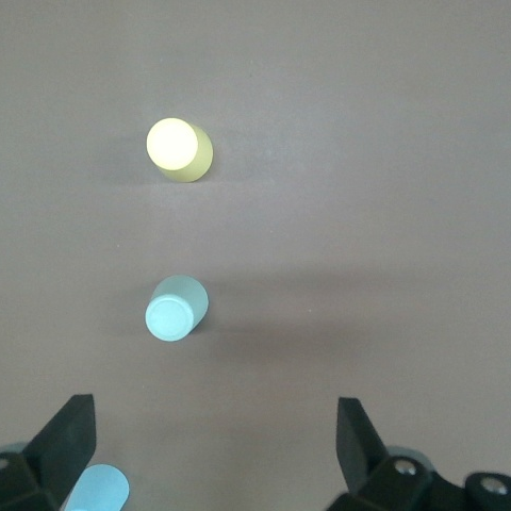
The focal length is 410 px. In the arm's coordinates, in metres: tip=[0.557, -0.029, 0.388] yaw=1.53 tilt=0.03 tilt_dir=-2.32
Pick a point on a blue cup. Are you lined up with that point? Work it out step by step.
Blue cup: at (177, 308)
Going straight down, the gripper lands at: (243, 273)
Offset right in the picture ≈ -0.075 m
Offset up in the picture ≈ -0.027 m
Picture right, in the arm's axes = (cos(yaw), sin(yaw)) = (cos(1.53), sin(1.53)) = (0.041, 0.999)
Picture up, in the arm's axes = (-sin(yaw), cos(yaw)) = (-0.999, 0.041)
Move = offset right × picture right + offset up × picture up = -0.075 × (0.041, 0.999) + (-0.027) × (-0.999, 0.041) = (0.024, -0.076) m
New position = tip + move = (0.557, -0.029) + (0.024, -0.076) = (0.581, -0.105) m
Distance to move = √(0.024² + (-0.076)²) = 0.080 m
Lined up (within 0.02 m)? 0.080 ≥ 0.02, so no
